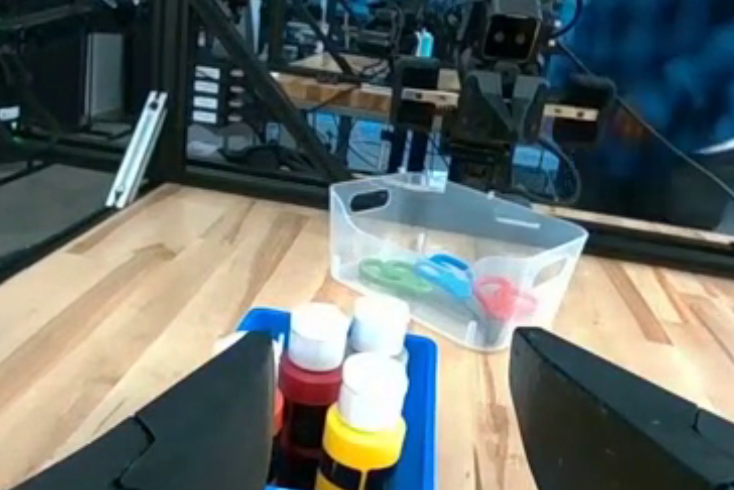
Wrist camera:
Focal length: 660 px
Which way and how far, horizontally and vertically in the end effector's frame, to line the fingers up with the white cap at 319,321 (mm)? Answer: left by 23 millimeters, down by 79 millimeters
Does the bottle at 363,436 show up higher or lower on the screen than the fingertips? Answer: lower
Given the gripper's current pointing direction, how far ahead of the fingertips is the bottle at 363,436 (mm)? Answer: about 126 millimeters
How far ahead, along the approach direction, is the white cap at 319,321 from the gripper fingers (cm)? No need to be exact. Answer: about 17 centimeters
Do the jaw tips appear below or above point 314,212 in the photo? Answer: below
